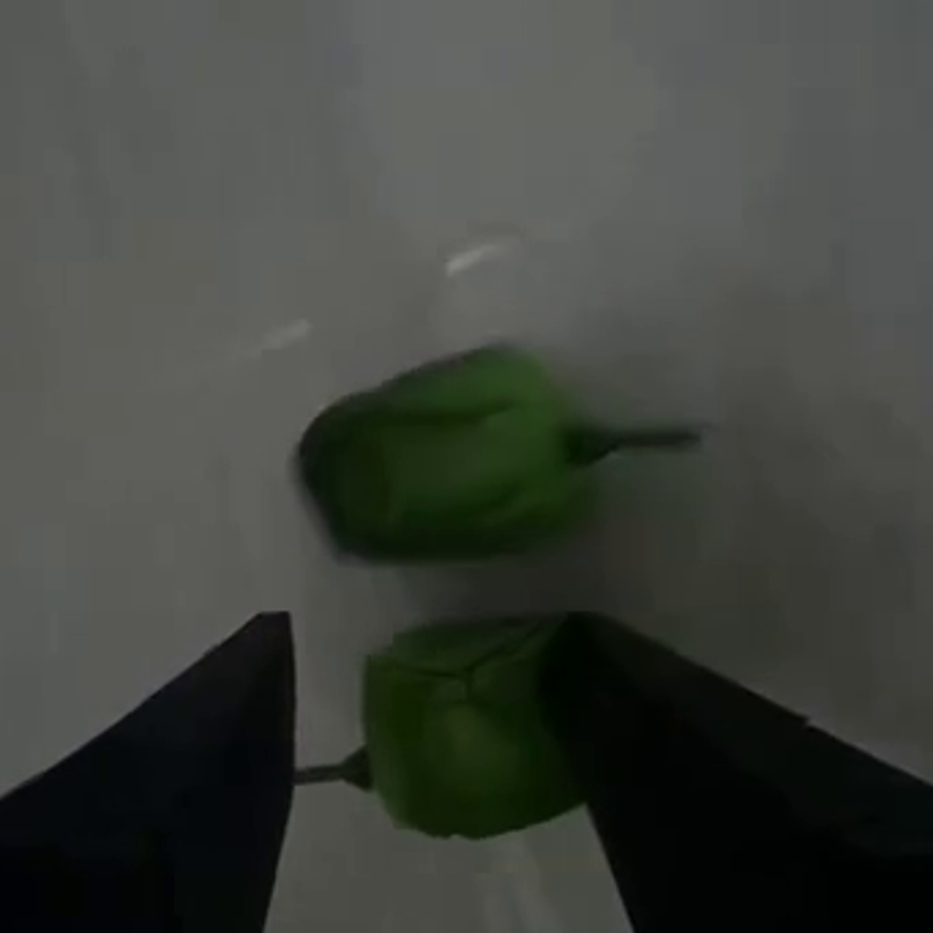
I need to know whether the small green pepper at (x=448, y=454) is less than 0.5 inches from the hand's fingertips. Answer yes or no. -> no
